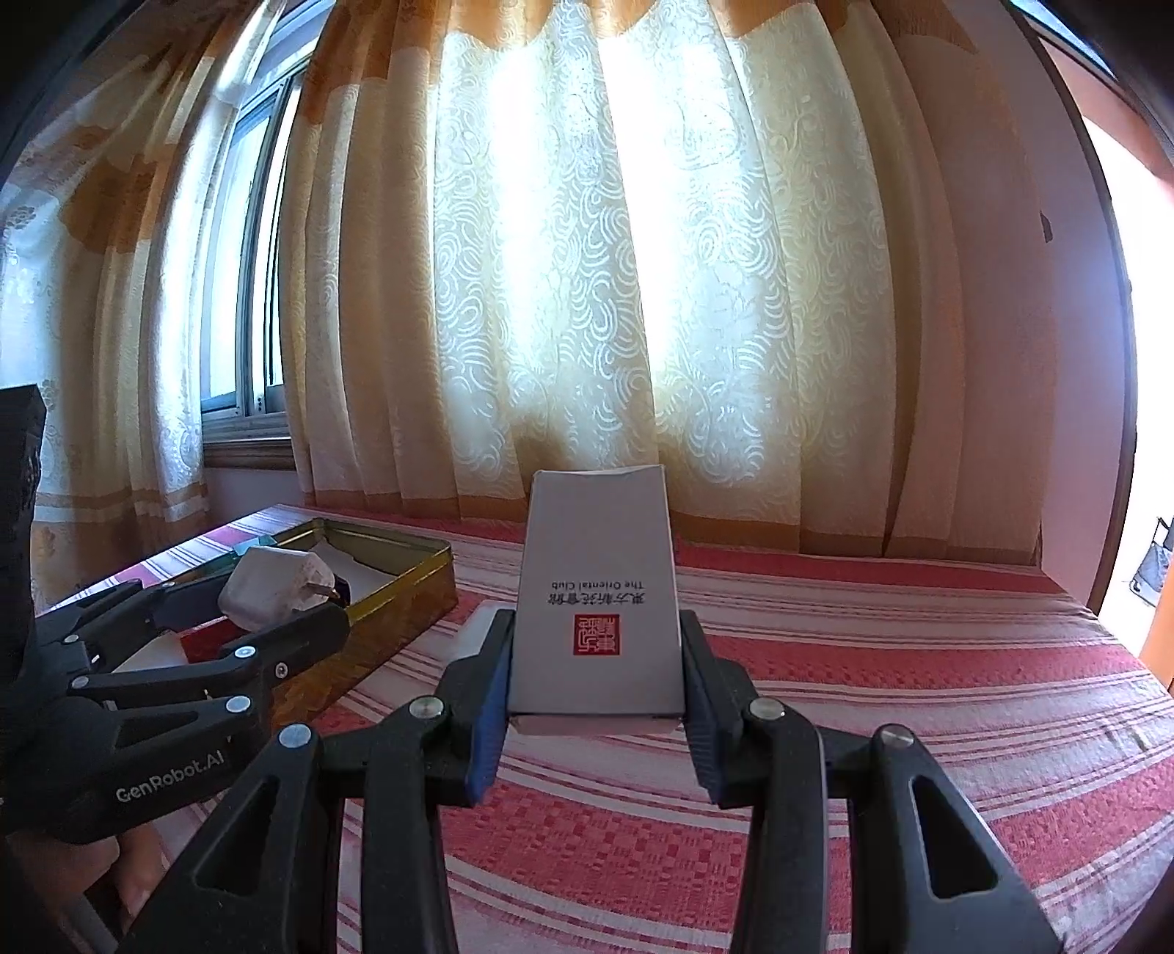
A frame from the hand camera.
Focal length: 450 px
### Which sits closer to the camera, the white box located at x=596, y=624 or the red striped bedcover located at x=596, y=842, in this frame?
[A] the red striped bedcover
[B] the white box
B

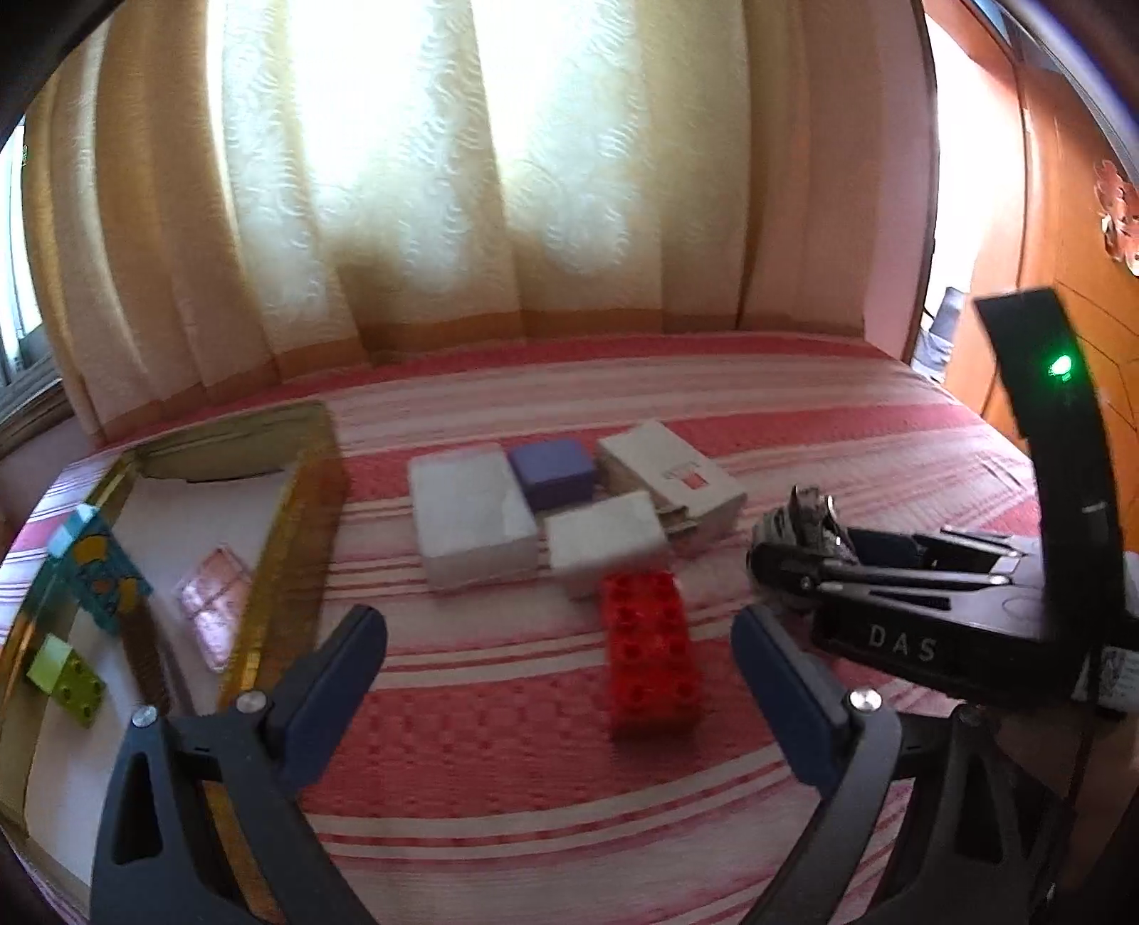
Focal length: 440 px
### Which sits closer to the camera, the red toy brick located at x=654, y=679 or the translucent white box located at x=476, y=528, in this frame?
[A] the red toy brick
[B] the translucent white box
A

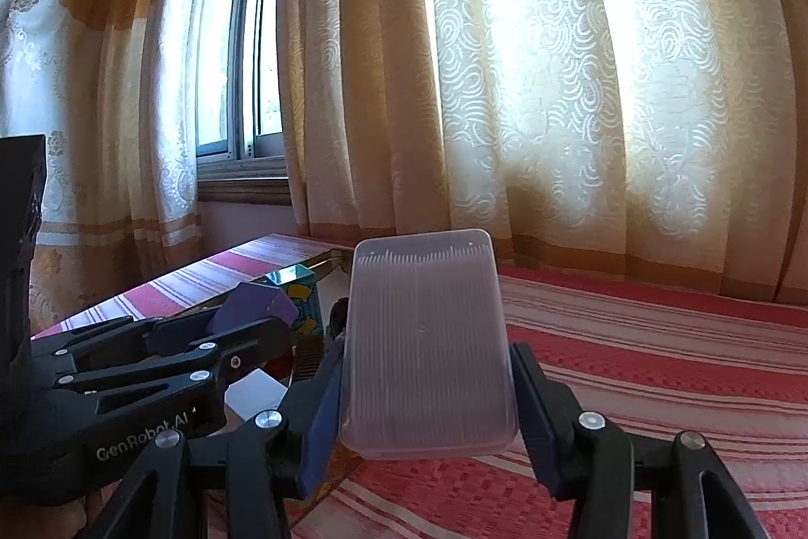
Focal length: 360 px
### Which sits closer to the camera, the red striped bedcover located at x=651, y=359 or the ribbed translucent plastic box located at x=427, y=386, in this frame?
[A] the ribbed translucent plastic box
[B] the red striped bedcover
A

